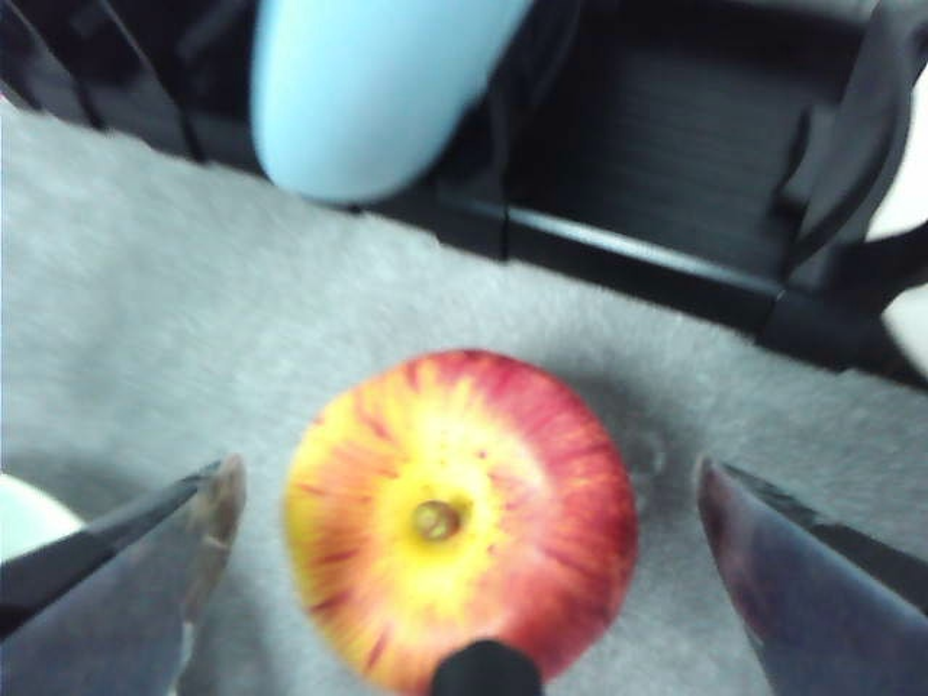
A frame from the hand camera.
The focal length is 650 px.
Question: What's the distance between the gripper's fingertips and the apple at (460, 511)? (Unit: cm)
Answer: 2.1 cm

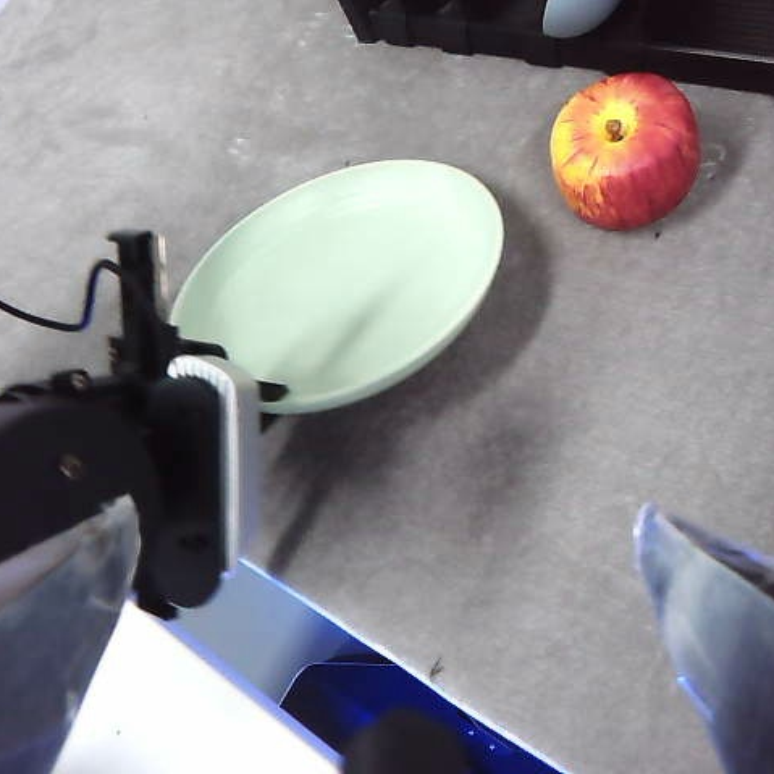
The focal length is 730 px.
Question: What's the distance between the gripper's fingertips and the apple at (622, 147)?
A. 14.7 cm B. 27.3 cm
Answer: B

